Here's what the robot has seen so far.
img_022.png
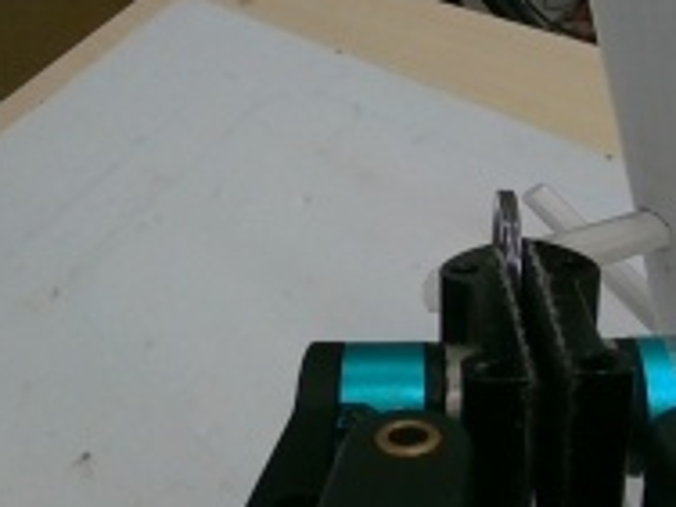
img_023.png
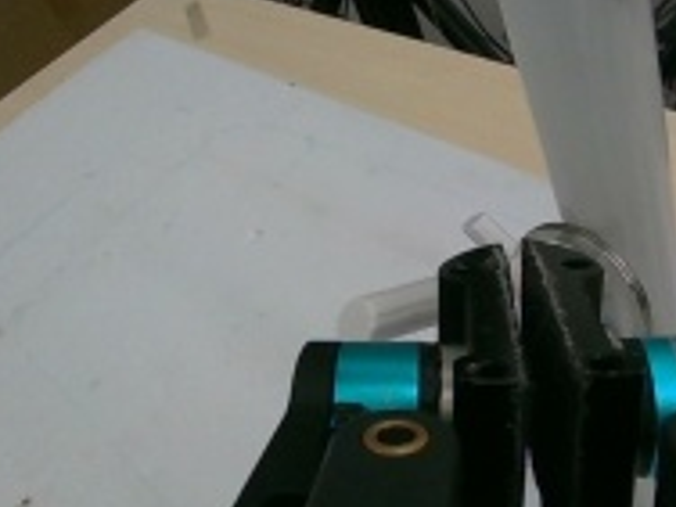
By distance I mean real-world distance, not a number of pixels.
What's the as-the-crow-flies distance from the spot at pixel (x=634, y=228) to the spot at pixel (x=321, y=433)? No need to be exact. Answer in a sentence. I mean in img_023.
Measured in 3D, the distance from the spot at pixel (x=634, y=228) to the spot at pixel (x=321, y=433) is 61 mm.
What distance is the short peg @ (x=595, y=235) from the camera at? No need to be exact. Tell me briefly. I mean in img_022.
The short peg @ (x=595, y=235) is at a depth of 125 mm.
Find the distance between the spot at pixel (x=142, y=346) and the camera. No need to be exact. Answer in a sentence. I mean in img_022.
The spot at pixel (x=142, y=346) appears at a camera distance of 376 mm.
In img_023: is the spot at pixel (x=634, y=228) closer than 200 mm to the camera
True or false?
True
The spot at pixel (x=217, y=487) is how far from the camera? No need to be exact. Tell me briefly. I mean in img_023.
The spot at pixel (x=217, y=487) sits 303 mm from the camera.
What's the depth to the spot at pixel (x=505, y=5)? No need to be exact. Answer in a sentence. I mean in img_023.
Relative to the camera, the spot at pixel (x=505, y=5) sits at a depth of 105 mm.
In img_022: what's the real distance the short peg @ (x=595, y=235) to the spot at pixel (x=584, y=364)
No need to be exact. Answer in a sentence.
distance from the short peg @ (x=595, y=235) to the spot at pixel (x=584, y=364) is roughly 52 mm
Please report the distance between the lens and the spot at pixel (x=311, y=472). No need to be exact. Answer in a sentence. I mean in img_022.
The range from the camera to the spot at pixel (x=311, y=472) is 78 mm.
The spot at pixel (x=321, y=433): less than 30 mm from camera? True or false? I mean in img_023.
False
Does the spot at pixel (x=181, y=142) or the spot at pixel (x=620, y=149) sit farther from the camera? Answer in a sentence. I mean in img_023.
Given the spot at pixel (x=181, y=142) and the spot at pixel (x=620, y=149), the farther one from the lens is the spot at pixel (x=181, y=142).
